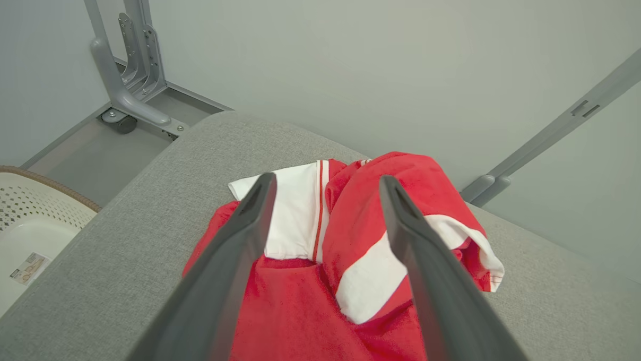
Q1. At what distance from the camera does the surface at (289,137) appear? Reply in plain English.
A1. It's about 0.374m away.

Q2. At what distance from the camera does the surface at (242,114) appear? Reply in plain English.
A2. It's about 0.385m away.

Q3. At what distance from the camera does the surface at (578,152) appear? Reply in plain English.
A3. It's about 0.571m away.

Q4. At what distance from the camera does the surface at (332,348) appear? Reply in plain English.
A4. It's about 0.185m away.

